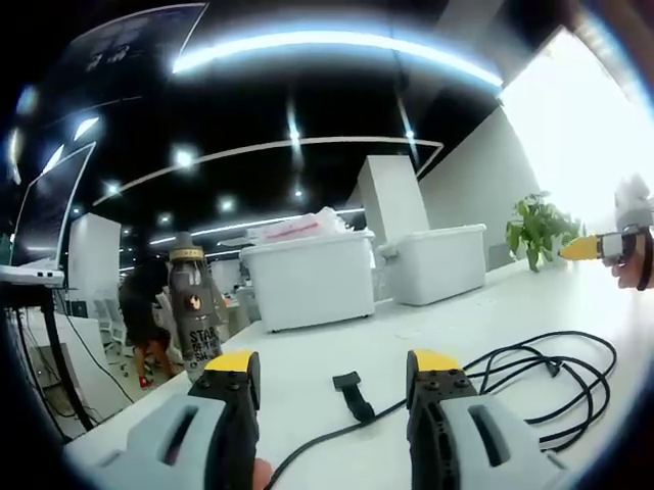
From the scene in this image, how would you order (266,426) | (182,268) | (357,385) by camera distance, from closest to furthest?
(266,426) → (357,385) → (182,268)

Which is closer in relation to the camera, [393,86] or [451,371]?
[451,371]

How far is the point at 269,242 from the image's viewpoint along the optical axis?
28.58 inches

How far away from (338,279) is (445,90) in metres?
2.877

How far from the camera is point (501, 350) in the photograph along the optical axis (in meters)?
0.191

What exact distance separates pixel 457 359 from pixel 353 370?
15.7 centimetres

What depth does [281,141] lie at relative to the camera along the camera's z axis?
2581mm

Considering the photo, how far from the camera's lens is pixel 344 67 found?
5.645 ft

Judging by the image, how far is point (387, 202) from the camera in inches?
115.99

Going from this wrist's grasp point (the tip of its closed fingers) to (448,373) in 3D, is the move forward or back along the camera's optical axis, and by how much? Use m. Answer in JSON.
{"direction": "back", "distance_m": 0.049}

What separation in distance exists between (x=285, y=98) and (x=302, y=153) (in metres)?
1.214

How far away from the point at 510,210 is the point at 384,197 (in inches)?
71.71

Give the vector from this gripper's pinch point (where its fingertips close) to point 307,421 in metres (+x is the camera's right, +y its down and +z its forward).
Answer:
(-0.026, 0.128, 0.045)

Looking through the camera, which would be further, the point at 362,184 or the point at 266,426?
the point at 362,184

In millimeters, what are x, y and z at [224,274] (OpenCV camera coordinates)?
(-3093, 712, 5471)

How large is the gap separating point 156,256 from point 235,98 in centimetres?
451.6

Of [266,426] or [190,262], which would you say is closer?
[266,426]

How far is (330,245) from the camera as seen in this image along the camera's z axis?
65.6 centimetres

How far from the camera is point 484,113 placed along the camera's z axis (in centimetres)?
204.4

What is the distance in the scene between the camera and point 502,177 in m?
2.114

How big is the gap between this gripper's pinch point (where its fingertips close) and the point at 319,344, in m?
0.375

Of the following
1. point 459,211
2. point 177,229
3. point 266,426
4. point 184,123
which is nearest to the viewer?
point 266,426

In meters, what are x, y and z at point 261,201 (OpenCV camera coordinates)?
(-1.613, -1.037, 4.474)

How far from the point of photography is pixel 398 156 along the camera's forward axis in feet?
10.286

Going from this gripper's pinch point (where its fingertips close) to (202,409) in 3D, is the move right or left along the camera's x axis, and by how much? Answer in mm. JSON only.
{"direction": "left", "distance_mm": 38}

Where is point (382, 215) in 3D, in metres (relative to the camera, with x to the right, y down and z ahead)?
(0.665, -0.453, 2.900)

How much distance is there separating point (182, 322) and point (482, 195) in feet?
11.437
